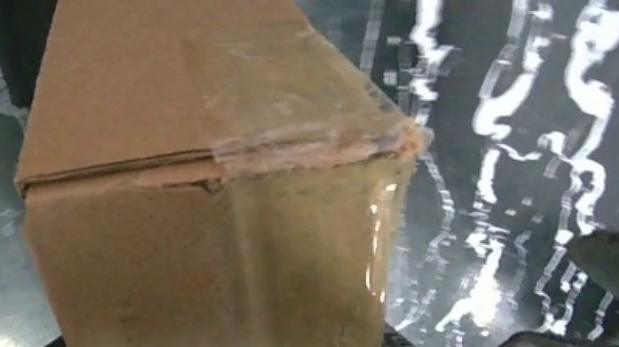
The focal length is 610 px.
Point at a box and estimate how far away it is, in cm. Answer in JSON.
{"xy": [216, 169], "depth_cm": 7.9}
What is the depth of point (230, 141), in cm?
8.1
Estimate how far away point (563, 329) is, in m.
0.327
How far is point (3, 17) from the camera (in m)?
0.146
